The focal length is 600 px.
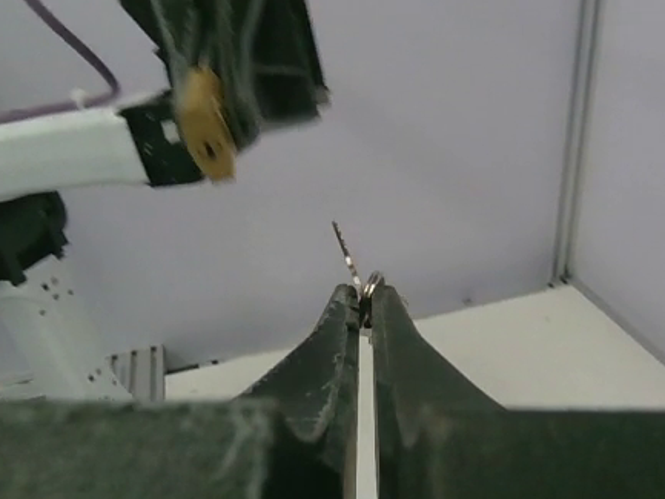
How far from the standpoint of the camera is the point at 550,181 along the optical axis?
1026 mm

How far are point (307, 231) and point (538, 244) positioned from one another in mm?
440

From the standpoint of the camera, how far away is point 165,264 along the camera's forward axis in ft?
3.038

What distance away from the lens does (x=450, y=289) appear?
3.563 ft

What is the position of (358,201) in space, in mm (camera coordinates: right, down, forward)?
(43, -77, 953)

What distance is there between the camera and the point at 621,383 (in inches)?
32.32

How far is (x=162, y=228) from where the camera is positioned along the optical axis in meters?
0.896

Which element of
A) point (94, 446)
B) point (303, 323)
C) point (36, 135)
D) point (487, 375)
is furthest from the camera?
point (303, 323)

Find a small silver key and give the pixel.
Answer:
(346, 257)

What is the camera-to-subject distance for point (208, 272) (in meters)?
0.949

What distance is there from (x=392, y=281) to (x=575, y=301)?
1.036 ft

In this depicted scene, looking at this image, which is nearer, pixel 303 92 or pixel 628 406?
pixel 303 92

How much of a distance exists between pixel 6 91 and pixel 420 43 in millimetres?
550

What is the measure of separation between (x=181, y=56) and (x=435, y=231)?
0.825 meters

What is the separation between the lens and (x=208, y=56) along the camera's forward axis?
9.13 inches

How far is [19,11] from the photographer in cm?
72.1

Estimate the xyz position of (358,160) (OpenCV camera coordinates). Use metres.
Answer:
(0.041, -0.138, 0.919)

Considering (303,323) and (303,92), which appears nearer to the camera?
(303,92)
